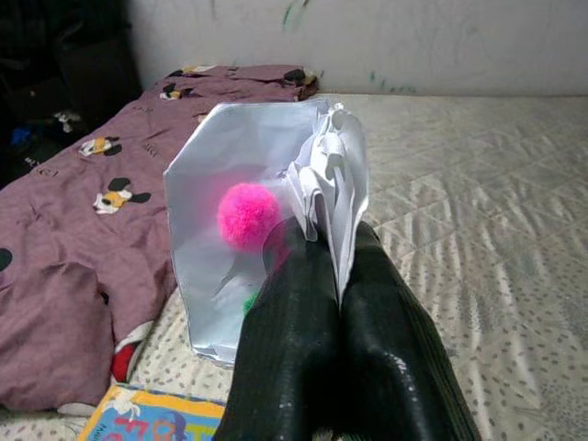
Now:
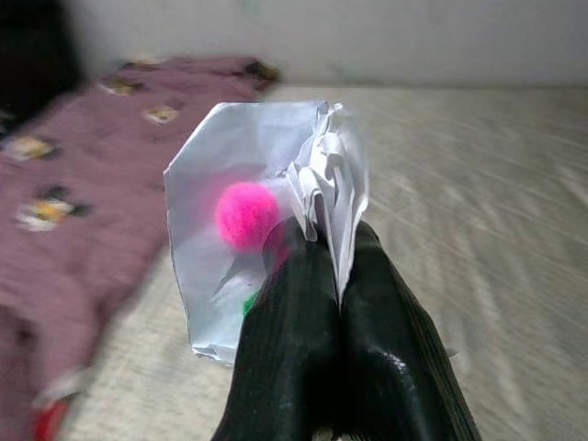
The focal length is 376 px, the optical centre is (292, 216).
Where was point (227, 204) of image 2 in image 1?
moved
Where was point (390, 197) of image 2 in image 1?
[417, 195]
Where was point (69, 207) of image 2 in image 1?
[128, 194]
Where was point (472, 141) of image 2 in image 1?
[500, 146]
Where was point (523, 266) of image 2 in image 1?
[540, 259]
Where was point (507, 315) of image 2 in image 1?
[521, 300]
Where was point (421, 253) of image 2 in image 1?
[443, 244]
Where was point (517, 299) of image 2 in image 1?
[532, 287]
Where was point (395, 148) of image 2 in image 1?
[424, 150]
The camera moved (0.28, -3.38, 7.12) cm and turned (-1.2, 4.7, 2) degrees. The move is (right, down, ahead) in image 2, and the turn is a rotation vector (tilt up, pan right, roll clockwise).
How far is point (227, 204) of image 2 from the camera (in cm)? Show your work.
In image 1: it moved, so can't triangulate
Estimated depth ≈ 11.0 cm
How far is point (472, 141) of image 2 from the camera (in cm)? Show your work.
In image 1: (500, 146)
Lens distortion: small
With the camera's turn undone = (500, 146) rotated by (1.2, -4.7, -2) degrees = (460, 134)
Parallax in x = 460 - 472 = -12 px
Pixels from centre = 460 - 292 = 168 px
Depth = (focal length · move right - pixels from centre · move ahead) / parallax = (376 · 0.28 - 168 · 7.12) / (-12) = (105.28 - 1196.16) / (-12) = -1090.88 / (-12) = 90.9 cm
